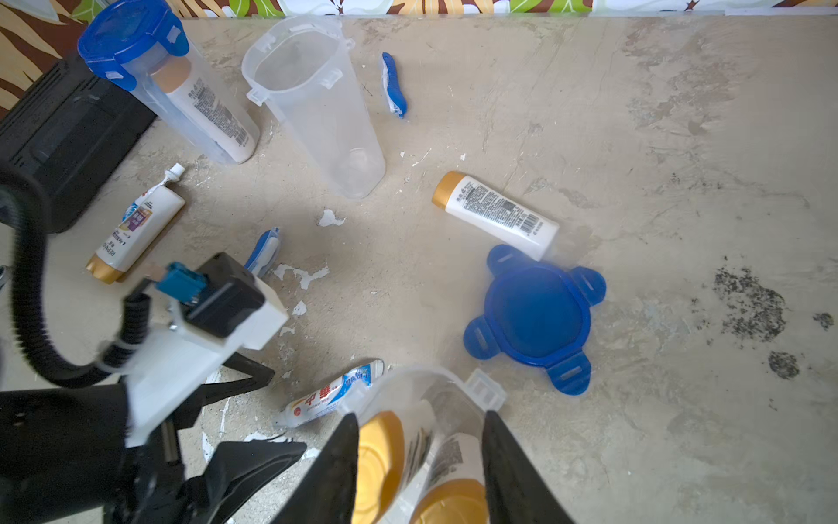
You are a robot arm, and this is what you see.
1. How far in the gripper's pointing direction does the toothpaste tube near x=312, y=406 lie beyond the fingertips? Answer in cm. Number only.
10.7
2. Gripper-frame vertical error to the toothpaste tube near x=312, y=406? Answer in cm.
down 12.4
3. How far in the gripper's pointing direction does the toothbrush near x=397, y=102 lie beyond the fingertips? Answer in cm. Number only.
33.8
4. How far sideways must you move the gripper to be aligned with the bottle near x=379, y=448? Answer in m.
left 0.014
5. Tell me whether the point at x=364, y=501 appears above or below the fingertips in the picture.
Below
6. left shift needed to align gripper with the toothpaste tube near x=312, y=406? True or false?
True
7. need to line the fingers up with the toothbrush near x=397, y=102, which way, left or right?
left
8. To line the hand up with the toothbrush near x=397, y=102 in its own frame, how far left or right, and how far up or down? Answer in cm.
left 2.7, then up 8.8
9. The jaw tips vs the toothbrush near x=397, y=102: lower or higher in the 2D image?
Lower
